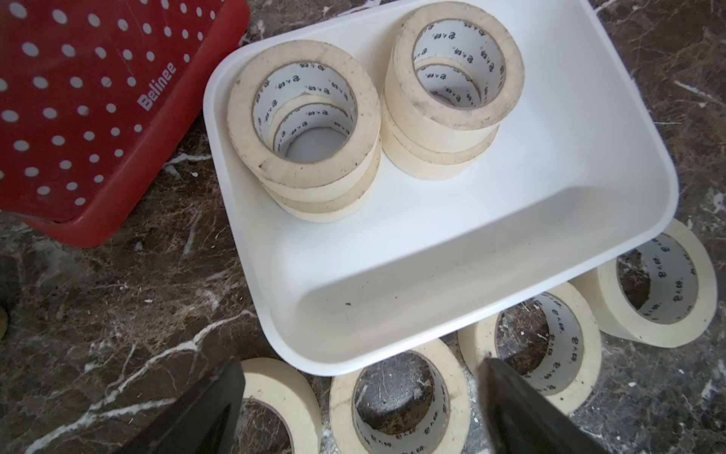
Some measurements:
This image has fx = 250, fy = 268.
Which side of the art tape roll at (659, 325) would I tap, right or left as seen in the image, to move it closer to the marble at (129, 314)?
right
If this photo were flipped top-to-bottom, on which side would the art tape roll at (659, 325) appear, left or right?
right
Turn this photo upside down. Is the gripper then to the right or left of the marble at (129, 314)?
left
